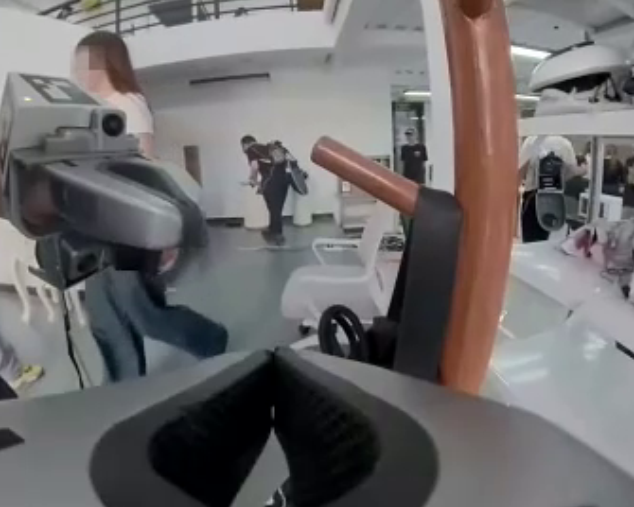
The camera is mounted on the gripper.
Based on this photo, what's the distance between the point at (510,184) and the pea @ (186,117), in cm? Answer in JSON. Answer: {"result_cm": null}
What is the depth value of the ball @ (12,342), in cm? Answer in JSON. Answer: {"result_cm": null}
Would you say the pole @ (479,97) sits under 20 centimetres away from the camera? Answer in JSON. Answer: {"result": true}
